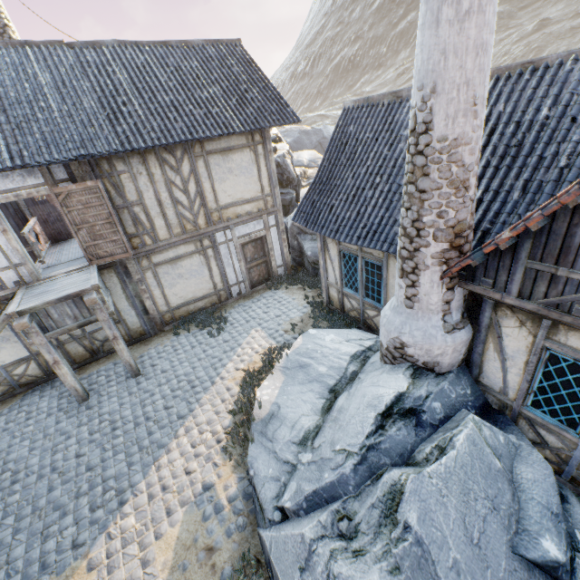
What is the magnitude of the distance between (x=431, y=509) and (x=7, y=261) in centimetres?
1053

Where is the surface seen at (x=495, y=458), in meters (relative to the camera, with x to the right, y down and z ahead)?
(3.00, 2.46, 4.24)

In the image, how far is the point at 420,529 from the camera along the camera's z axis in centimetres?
338

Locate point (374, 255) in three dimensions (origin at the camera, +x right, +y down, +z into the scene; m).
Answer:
(2.14, -0.88, 7.34)

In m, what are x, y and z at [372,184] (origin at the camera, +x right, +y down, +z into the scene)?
(2.07, -2.64, 7.25)

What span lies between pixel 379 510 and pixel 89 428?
23.3ft

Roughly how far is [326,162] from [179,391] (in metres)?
7.85

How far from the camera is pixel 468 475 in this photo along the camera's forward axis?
390cm

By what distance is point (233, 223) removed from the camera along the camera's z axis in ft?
34.6

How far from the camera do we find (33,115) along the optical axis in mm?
7375

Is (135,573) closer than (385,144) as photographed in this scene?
Yes

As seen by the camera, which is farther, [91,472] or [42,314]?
[42,314]

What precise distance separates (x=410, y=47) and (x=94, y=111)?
89.8 metres

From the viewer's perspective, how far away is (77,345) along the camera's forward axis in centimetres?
916

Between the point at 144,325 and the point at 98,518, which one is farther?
the point at 144,325

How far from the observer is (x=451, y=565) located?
3.23m

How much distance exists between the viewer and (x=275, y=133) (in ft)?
56.2

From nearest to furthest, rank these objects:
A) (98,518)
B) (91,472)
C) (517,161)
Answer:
(517,161)
(98,518)
(91,472)

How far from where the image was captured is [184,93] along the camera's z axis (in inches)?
362

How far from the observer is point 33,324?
6793 millimetres

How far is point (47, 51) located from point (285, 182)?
31.7ft

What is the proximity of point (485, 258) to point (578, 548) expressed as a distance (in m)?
4.15

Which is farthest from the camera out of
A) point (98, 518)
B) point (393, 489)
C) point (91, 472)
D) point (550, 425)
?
point (91, 472)
